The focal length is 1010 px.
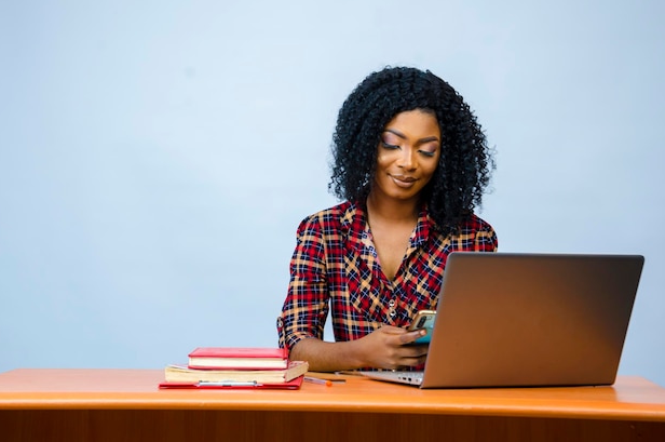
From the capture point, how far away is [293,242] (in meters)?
3.65

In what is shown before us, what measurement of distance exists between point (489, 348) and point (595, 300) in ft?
0.65

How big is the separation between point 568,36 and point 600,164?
1.58ft

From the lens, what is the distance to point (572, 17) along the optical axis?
3.66 meters

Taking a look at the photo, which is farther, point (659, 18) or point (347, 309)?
point (659, 18)

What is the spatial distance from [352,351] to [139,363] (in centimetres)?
175

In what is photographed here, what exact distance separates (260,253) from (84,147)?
734mm

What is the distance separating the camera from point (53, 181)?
3.61 m

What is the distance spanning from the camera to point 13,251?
3.64 metres

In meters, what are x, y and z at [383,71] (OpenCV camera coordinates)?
(0.13, -0.37, 2.50)

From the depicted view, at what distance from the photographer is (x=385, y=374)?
1798mm

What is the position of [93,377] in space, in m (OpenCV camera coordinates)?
(-0.41, 0.27, 1.74)

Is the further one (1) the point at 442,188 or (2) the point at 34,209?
(2) the point at 34,209

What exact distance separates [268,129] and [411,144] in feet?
4.69

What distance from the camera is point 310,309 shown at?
92.7 inches

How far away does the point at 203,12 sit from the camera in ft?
12.2

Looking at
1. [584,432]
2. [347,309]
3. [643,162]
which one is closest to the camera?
[584,432]

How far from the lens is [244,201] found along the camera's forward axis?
3.65 meters

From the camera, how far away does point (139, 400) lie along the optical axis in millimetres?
1456

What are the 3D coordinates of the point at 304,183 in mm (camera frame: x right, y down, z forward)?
(-99, -136, 3641)

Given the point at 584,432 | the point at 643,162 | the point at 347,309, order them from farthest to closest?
1. the point at 643,162
2. the point at 347,309
3. the point at 584,432

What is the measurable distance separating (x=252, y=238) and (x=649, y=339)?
147 cm
